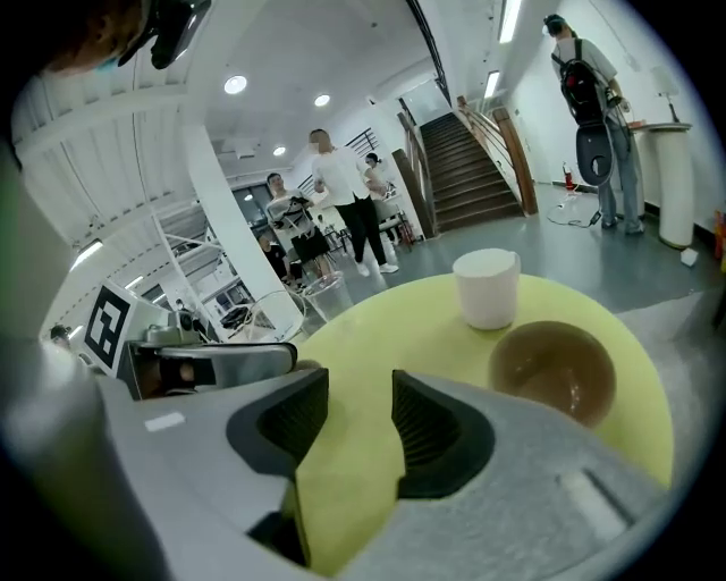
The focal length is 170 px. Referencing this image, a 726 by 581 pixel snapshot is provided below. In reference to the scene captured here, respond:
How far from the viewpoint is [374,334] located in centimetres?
32.1

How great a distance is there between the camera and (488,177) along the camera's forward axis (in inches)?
77.34

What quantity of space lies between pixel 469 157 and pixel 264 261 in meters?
3.662

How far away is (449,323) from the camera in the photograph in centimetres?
25.4

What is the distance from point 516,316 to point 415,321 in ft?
0.540

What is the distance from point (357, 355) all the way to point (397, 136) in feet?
10.900

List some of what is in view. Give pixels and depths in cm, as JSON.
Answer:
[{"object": "white column", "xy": [221, 194], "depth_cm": 114.5}]

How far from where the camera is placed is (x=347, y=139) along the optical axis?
5197 mm

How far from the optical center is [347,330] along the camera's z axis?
37.2cm

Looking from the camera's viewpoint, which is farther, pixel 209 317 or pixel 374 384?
pixel 209 317

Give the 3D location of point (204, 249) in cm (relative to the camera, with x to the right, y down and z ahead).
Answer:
(-149.2, -35.4, 129.6)

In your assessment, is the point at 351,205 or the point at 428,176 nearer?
the point at 351,205

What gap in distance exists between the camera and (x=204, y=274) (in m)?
2.186

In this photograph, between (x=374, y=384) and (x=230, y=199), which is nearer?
(x=374, y=384)

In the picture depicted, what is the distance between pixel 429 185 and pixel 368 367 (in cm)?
328.9

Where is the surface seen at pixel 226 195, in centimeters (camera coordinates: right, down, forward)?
(-116.7, -78.8, 117.0)

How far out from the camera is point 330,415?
0.654ft

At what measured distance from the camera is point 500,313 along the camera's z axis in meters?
0.179
